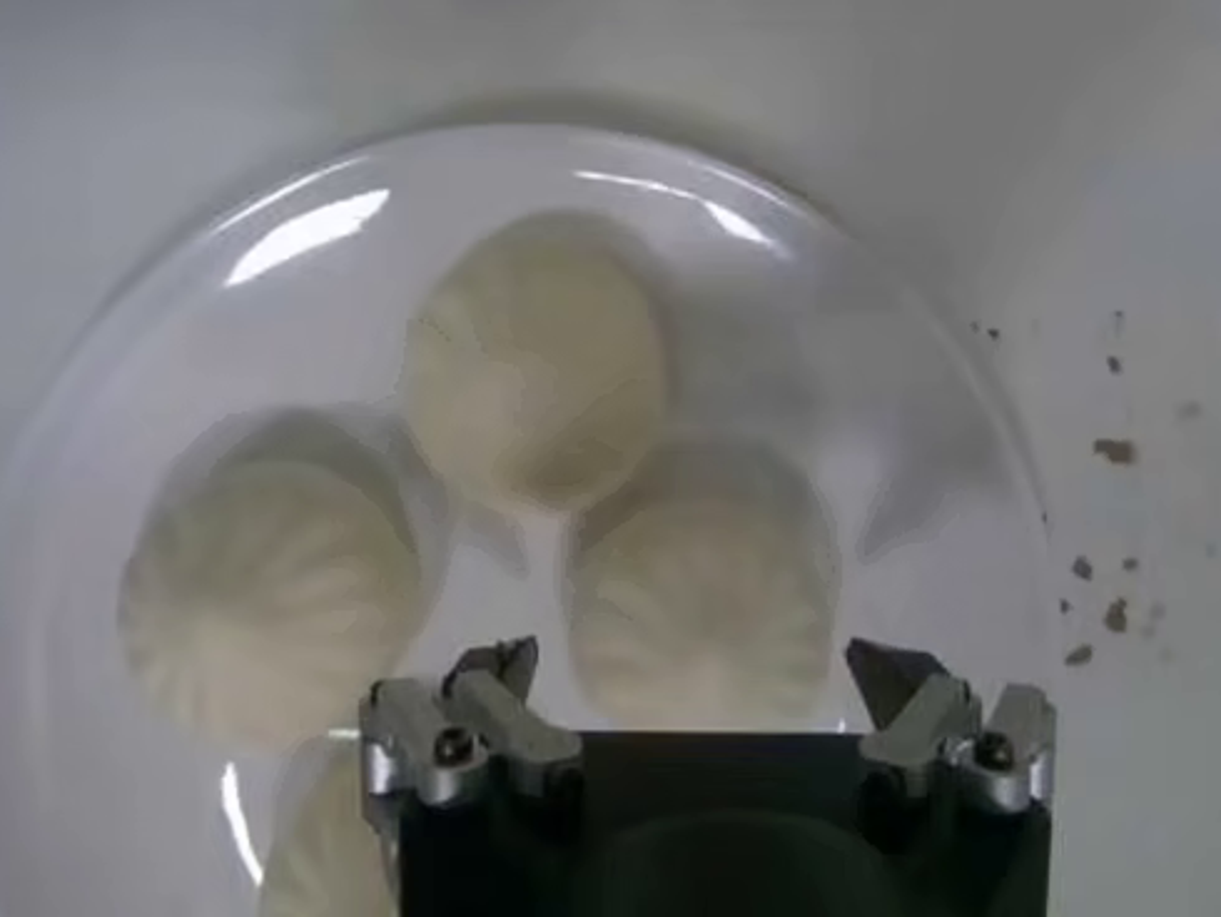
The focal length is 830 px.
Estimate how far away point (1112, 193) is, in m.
0.283
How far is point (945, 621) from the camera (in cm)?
26.4
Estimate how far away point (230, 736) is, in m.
0.224
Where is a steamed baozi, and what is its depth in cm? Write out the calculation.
Location: (698, 581)
Endpoints: (571, 615), (831, 615)
Size in pixels = 831 - 571 = 260 px
Actual size ≈ 8.0 cm
Depth = focal length * actual size / size in pixels = 830 * 8.0 / 260 = 25.5 cm
